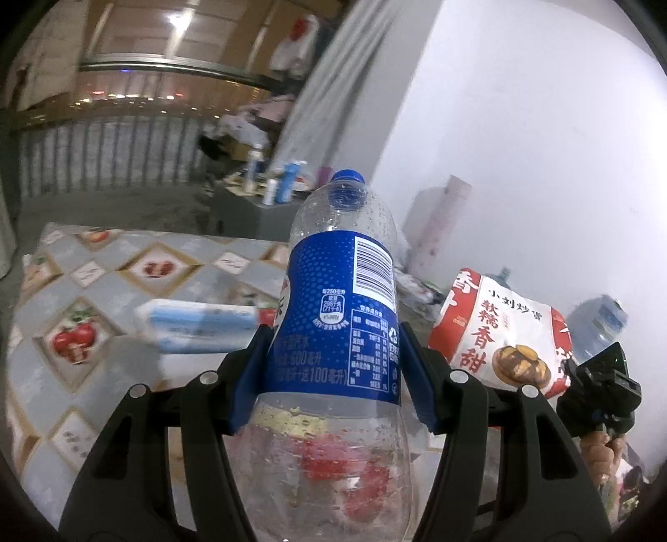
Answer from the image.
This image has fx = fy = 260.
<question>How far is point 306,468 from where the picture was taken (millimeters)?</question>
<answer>63 millimeters</answer>
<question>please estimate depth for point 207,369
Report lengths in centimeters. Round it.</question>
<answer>27 centimeters</answer>
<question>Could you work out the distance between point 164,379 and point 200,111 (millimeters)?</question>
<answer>2233 millimeters</answer>
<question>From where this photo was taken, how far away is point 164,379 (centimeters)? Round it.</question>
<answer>23 centimeters</answer>
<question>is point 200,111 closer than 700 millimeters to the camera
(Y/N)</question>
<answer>N</answer>
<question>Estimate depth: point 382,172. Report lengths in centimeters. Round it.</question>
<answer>135 centimeters</answer>
